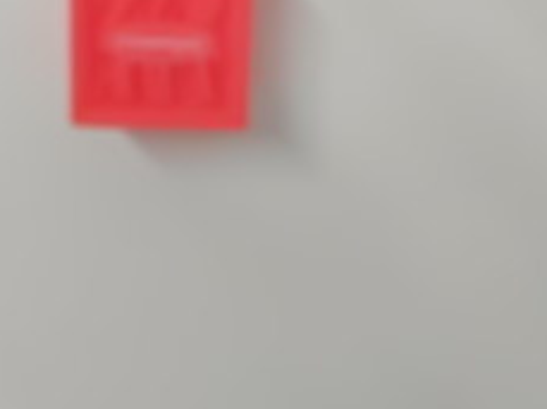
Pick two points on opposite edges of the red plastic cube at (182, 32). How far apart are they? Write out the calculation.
Physical span ≈ 5.2 cm
Edge pixels: (72, 32), (249, 32)
Apparent span = 249 - 72 = 177 px
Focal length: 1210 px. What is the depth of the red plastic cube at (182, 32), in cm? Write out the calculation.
Depth = focal length · physical span / apparent span = 1210 · 5.2 / 177 = 35.5 cm
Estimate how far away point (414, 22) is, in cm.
40.2
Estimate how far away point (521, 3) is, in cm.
40.1
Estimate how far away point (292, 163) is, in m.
0.414
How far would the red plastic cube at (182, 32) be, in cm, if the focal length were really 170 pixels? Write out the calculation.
Depth = focal length · physical span / apparent span = 170 · 5.2 / 177 = 5.0 cm
